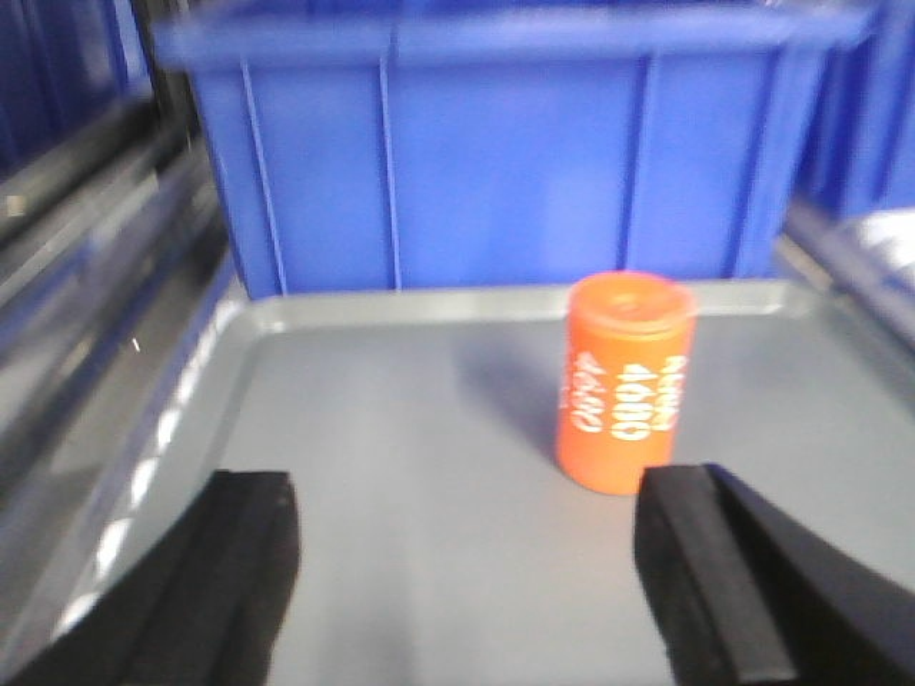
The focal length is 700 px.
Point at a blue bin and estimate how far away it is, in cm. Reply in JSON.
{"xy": [408, 143], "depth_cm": 37.9}
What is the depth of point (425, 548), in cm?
27.4
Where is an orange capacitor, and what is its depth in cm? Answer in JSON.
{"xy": [631, 317], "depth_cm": 25.4}
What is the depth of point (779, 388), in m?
0.36
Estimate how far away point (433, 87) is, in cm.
36.1
